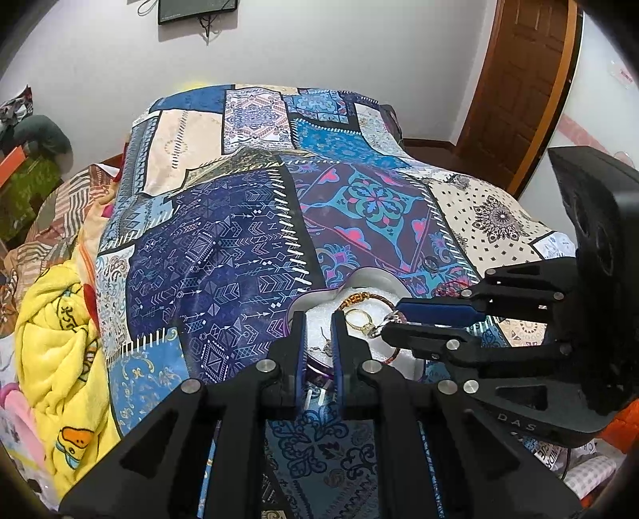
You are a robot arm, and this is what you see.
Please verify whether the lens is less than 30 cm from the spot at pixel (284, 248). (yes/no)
yes

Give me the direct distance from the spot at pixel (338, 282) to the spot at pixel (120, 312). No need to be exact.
about 0.24 m

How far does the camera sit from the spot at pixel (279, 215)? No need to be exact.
about 0.25 m

